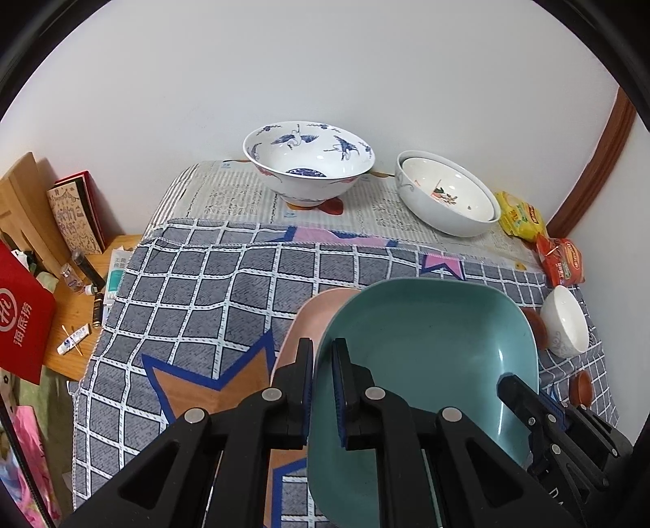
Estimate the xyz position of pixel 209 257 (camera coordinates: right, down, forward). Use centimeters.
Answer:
(-12.7, -2.9, 26.4)

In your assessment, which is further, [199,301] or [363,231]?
[363,231]

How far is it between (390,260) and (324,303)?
0.10 meters

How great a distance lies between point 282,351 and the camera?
0.19 meters

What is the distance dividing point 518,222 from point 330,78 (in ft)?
1.43

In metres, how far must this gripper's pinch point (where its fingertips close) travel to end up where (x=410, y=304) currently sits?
0.06

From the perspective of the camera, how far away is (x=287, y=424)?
2.72 inches

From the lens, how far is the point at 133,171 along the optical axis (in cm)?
37.4

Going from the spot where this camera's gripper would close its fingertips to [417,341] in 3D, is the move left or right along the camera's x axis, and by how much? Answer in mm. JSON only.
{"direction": "right", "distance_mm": 58}

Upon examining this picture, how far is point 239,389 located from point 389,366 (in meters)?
0.13

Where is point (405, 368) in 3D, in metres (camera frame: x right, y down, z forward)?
(0.049, 0.050, 0.134)

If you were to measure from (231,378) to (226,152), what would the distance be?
382 mm

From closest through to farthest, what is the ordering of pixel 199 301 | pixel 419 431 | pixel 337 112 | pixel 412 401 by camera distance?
pixel 419 431 < pixel 412 401 < pixel 199 301 < pixel 337 112

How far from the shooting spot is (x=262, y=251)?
267mm

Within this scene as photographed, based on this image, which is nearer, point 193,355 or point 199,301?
point 193,355

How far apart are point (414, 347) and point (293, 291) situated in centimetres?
14.0

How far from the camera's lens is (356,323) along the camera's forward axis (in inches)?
5.13

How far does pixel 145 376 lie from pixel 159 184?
421 mm

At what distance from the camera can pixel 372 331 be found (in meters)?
0.14

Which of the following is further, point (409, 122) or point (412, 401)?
point (409, 122)

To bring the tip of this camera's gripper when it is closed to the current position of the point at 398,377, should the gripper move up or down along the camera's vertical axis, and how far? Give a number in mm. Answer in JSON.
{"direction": "down", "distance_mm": 20}

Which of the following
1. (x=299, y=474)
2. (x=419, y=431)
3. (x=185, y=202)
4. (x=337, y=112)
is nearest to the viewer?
(x=419, y=431)

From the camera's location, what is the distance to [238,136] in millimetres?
365

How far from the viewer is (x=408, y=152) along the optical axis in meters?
0.38

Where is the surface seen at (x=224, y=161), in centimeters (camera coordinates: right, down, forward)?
(-17.3, -21.9, 38.9)

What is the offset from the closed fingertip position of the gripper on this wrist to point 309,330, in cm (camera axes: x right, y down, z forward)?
(-1.0, 0.8, 9.2)

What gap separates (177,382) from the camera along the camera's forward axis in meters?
0.17
